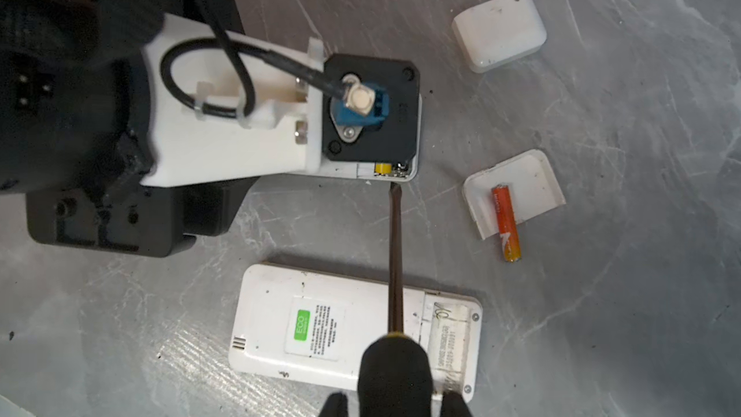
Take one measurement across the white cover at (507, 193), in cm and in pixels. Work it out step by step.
Real size ≈ 5.8 cm
Opposite edges: (470, 210), (554, 173)
Size in pixels = √((554 − 470)² + (210 − 173)²) = 92 px
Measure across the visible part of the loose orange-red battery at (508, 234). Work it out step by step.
Real size ≈ 4.3 cm
Opposite edges: (500, 186), (513, 261)
Size in pixels = √((513 − 500)² + (261 − 186)²) = 76 px
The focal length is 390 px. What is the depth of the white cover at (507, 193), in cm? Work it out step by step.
Distance = focal length × real size ÷ size in pixels = 390 × 5.8 ÷ 92 = 24.6 cm
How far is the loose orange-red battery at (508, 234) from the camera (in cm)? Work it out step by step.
Distance = focal length × real size ÷ size in pixels = 390 × 4.3 ÷ 76 = 22.1 cm
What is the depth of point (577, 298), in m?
0.24
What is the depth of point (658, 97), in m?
0.26
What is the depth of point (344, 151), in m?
0.12
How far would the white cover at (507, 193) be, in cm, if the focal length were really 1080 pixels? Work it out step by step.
Distance = focal length × real size ÷ size in pixels = 1080 × 5.8 ÷ 92 = 68.1 cm
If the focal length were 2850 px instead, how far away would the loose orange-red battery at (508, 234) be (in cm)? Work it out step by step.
Distance = focal length × real size ÷ size in pixels = 2850 × 4.3 ÷ 76 = 161.2 cm
